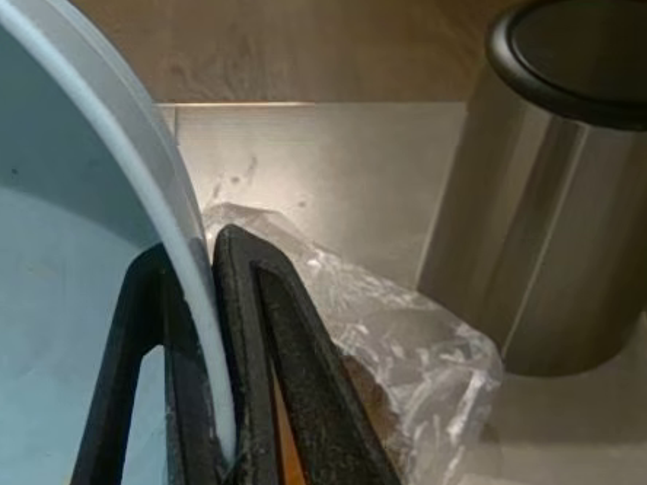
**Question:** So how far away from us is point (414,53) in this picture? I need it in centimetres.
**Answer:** 143.2 cm

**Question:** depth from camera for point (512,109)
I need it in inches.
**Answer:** 33.0 in

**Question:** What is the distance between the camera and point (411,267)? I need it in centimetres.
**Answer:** 111.2 cm

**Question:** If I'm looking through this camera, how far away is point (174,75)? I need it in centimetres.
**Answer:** 135.1 cm

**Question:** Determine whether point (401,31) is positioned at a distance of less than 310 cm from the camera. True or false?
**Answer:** true

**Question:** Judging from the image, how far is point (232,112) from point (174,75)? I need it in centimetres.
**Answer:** 12.6 cm

